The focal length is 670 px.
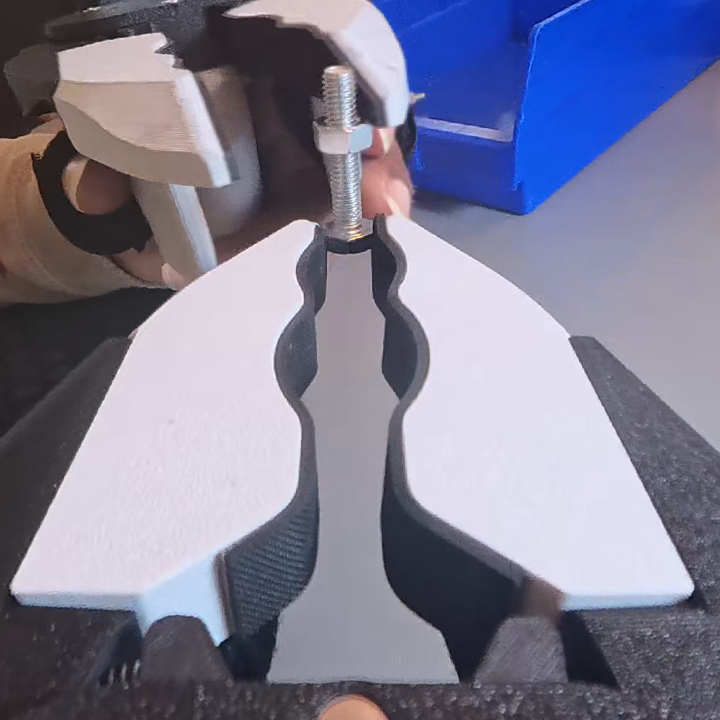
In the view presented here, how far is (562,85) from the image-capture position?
31.7cm

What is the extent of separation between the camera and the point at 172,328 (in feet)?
0.318

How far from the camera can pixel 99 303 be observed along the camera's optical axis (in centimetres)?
33.7

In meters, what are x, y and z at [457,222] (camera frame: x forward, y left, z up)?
(0.365, -0.053, 0.079)

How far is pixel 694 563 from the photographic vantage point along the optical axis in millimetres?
70

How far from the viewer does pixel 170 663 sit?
6.1cm

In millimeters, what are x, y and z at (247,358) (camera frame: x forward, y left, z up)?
(92, 16, 1)

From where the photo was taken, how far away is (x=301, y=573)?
0.082m

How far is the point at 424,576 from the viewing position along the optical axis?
77mm

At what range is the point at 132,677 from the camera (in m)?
0.066

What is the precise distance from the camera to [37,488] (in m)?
0.075
